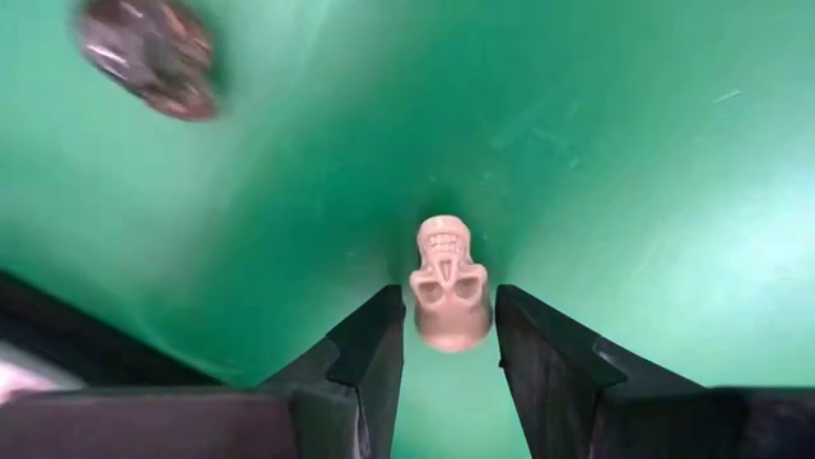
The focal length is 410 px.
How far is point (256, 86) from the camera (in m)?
0.088
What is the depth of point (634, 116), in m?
0.092
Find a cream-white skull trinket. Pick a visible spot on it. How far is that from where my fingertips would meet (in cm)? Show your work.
Where the fingertips would meet: at (449, 305), depth ≈ 11.0 cm
Cream-white skull trinket: at (448, 283), depth ≈ 9.9 cm
Forward = object depth - fingertip depth = 9.9 - 11.0 = -1.1 cm
Right of the fingertips ≈ -0.1 cm
Down from the fingertips ≈ -0.7 cm
Total distance = √(forward² + right² + down²) = √((-1.1)² + (-0.1)² + (-0.7)²) = 1.3 cm
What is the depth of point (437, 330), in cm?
10.4
